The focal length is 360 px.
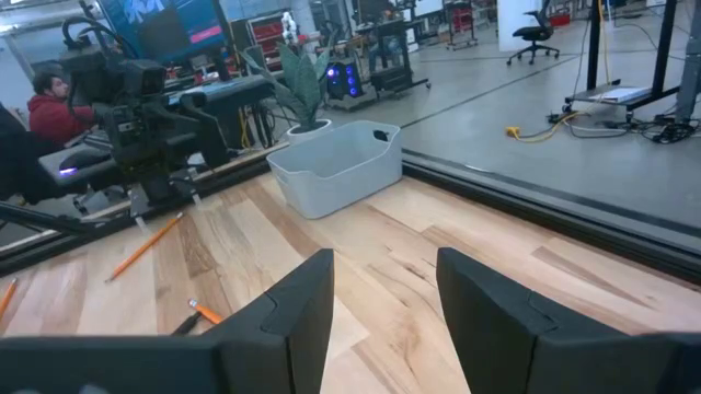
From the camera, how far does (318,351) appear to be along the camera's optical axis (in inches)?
3.22

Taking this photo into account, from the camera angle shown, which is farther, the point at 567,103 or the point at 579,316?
the point at 567,103

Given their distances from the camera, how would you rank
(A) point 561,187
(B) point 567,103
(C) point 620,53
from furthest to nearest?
(C) point 620,53 → (B) point 567,103 → (A) point 561,187

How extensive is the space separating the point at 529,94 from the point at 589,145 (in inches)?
59.61

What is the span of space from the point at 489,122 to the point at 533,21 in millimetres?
2590

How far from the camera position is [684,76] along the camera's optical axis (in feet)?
7.369

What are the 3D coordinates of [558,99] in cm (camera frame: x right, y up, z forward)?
(203.1, 97.9, 346.2)

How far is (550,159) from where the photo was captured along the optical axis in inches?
95.72

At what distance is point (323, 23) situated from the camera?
4.734 m

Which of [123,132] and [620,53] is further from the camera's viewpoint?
[620,53]

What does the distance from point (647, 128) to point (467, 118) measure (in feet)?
4.831

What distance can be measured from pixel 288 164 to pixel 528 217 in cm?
37.7

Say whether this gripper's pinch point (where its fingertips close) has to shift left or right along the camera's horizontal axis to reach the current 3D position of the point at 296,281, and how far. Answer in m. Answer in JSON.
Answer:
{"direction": "left", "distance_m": 0.023}

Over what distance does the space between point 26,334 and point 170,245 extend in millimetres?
192

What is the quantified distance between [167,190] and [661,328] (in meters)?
0.731

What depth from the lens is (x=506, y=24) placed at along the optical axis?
202.28 inches

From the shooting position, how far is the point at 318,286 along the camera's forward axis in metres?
0.081

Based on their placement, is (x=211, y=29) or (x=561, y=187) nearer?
(x=211, y=29)

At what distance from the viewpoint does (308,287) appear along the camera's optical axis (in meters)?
0.078

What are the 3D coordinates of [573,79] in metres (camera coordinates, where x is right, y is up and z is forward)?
(2.439, 1.311, 3.867)

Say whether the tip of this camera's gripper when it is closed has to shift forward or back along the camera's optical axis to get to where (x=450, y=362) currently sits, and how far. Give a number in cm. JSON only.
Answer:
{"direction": "forward", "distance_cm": 16.4}

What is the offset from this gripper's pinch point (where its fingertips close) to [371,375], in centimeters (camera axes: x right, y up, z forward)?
(0.6, -12.1, 17.0)

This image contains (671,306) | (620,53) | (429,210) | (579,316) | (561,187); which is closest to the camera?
(579,316)

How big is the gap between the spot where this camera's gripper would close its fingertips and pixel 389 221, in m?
0.369

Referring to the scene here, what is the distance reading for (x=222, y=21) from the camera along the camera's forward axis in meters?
0.945

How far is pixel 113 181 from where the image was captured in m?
0.956

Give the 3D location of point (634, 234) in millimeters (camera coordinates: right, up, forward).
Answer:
(268, -34, 332)
